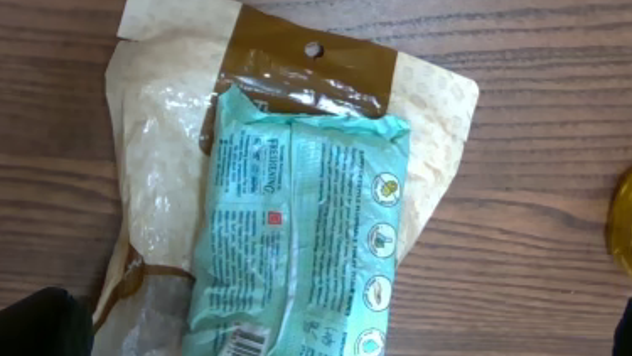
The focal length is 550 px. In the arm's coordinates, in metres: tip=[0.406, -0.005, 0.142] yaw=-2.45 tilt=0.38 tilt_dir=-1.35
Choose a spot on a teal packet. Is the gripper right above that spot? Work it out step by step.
Teal packet: pixel (304, 188)
Spot straight below the gripper: (291, 185)
Offset right in the picture ≈ 0.005 m
Offset up in the picture ≈ -0.002 m
Picture right, in the arm's axes = (cos(yaw), sin(yaw)) = (cos(-2.45), sin(-2.45)) = (-0.770, -0.638)
Picture up, in the arm's axes = (-sin(yaw), cos(yaw)) = (0.638, -0.770)
Move = offset right × picture right + offset up × picture up = 0.005 × (-0.770, -0.638) + (-0.002) × (0.638, -0.770) = (-0.005, -0.002) m
New position = tip + move = (0.406, -0.005) + (-0.005, -0.002) = (0.401, -0.007) m
Length of the move = √((-0.005)² + (-0.002)²) = 0.005 m
Lined up (within 0.02 m)? 0.005 < 0.02, so yes
